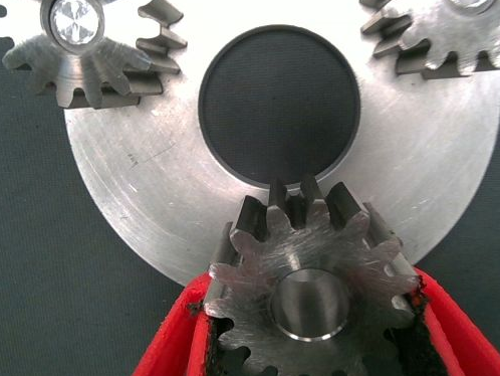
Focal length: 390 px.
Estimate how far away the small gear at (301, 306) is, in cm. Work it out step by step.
Actual span ≈ 3.7 cm
Opposite edges: (269, 366), (358, 203)
Span in pixels = √((358 − 269)² + (366 − 203)²) = 186 px
Distance from the camera = focal length × actual span / span in pixels = 390 × 3.7 / 186 = 7.8 cm
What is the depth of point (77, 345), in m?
0.151
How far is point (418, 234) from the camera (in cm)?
12.9
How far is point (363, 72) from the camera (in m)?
0.119
